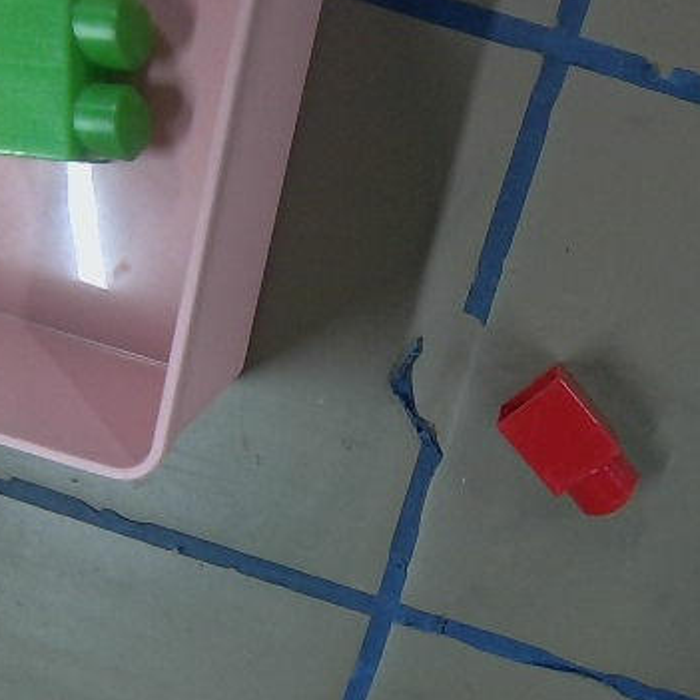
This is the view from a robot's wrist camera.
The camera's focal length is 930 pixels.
Operator: Determine the length of the red block. Tell me briefly.
Robot: Judging from the image, the red block is about 58 mm long.
Operator: Width across the red block, please. Tell me briefly.
Robot: To grasp the red block, the gripper must open about 32 mm.
Operator: What's the range from the camera to the red block? Tell me briefly.
Robot: Along the camera's viewing axis, the red block is 347 mm out.
